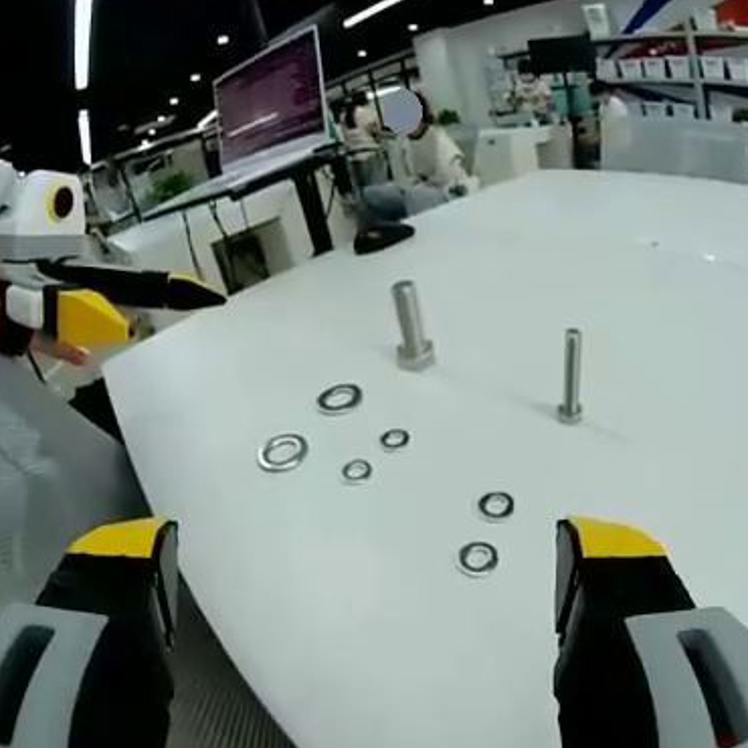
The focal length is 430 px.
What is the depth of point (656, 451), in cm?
18.6
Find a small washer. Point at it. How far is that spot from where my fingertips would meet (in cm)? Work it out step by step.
Where the fingertips would meet: pixel (350, 530), depth ≈ 12.5 cm
Small washer: pixel (282, 453), depth ≈ 27.7 cm
Forward = object depth - fingertip depth = 27.7 - 12.5 = 15.2 cm
Right of the fingertips ≈ -4.1 cm
Down from the fingertips ≈ 1.7 cm
Total distance = sqrt(forward^2 + right^2 + down^2) = sqrt(15.2^2 + (-4.1)^2 + 1.7^2) = 15.8 cm
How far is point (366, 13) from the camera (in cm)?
407.1
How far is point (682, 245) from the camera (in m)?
0.415
